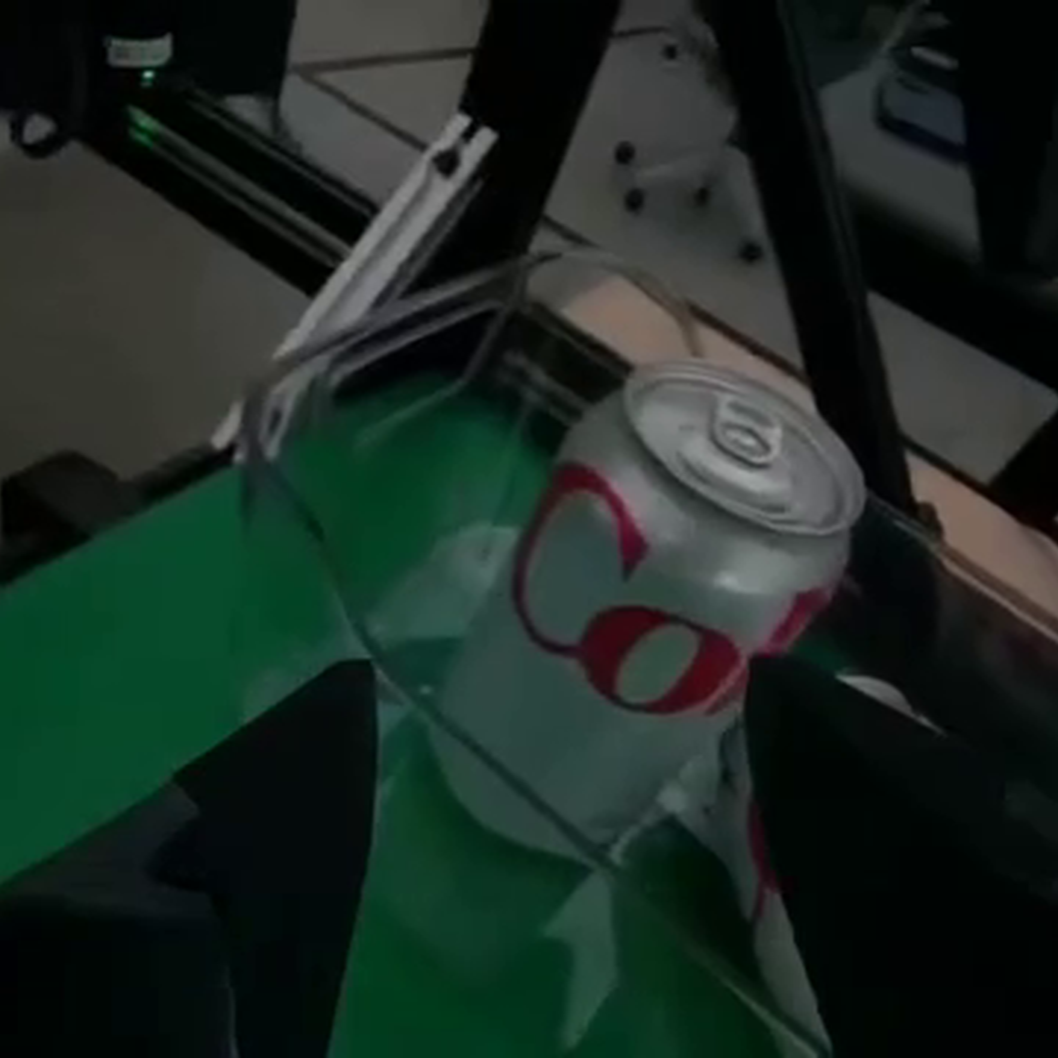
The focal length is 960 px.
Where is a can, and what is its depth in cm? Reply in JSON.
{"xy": [671, 571], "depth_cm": 18.4}
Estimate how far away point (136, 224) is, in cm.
200.8
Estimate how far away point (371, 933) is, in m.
0.235
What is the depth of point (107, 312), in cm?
176.8
